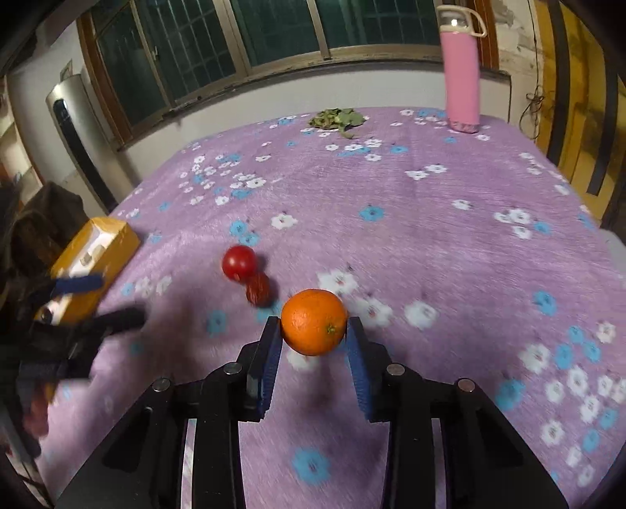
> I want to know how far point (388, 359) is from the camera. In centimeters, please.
It's roughly 8.3 centimeters from the lens.
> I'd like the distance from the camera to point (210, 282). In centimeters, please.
Point (210, 282) sits about 20.4 centimeters away.
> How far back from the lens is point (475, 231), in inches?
The depth is 6.9 inches.
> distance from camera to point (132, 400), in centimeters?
It's 13.4 centimeters away.
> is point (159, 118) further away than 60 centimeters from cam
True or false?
True
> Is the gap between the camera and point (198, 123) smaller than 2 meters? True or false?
True
